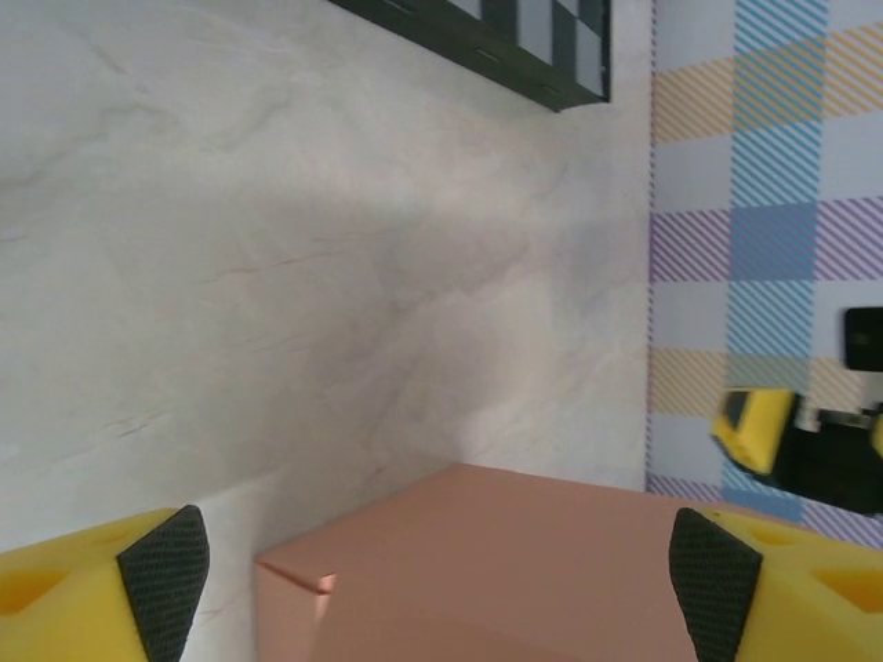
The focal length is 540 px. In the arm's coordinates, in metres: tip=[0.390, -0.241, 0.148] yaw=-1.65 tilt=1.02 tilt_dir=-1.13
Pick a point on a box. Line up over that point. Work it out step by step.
Box: pixel (479, 564)
Going straight down, the gripper lands at: (98, 445)
Error right in the picture ≈ 0.095 m
Error up in the picture ≈ -0.053 m
Picture right, in the arm's axes = (cos(yaw), sin(yaw)) = (cos(-1.65), sin(-1.65)) = (-0.079, -0.997)
Picture up, in the arm's axes = (-sin(yaw), cos(yaw)) = (0.997, -0.079)
Move = error right × picture right + error up × picture up = 0.095 × (-0.079, -0.997) + (-0.053) × (0.997, -0.079) = (-0.060, -0.091) m
New position = tip + move = (0.390, -0.241) + (-0.060, -0.091) = (0.330, -0.332) m
Distance to move = √((-0.060)² + (-0.091)²) = 0.109 m
Lined up to begin with (within 0.02 m)? 0.109 ≥ 0.02, so no
